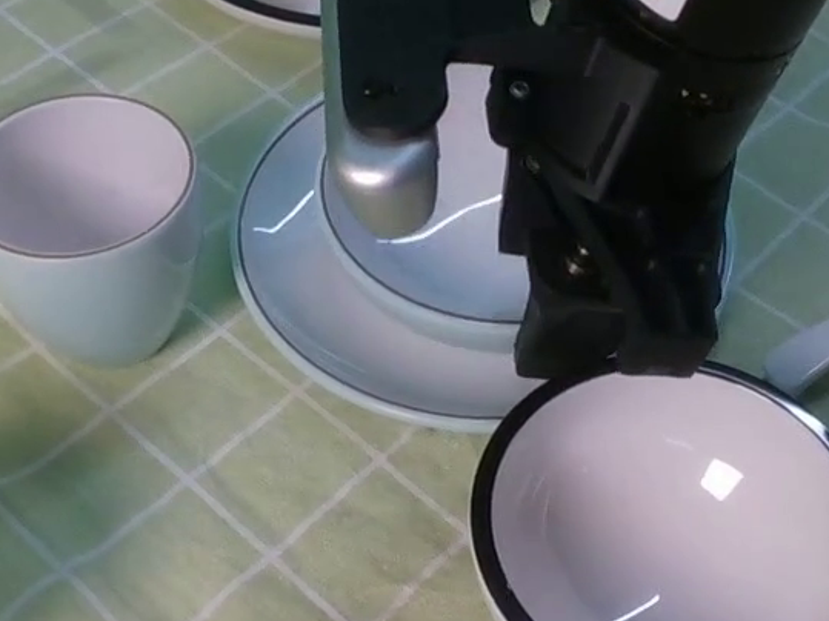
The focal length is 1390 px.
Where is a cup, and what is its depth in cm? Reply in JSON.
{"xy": [79, 172], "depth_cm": 46.3}
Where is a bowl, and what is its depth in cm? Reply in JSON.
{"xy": [672, 503], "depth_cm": 41.8}
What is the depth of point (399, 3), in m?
0.330
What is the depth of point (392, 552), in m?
0.432
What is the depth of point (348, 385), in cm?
44.8
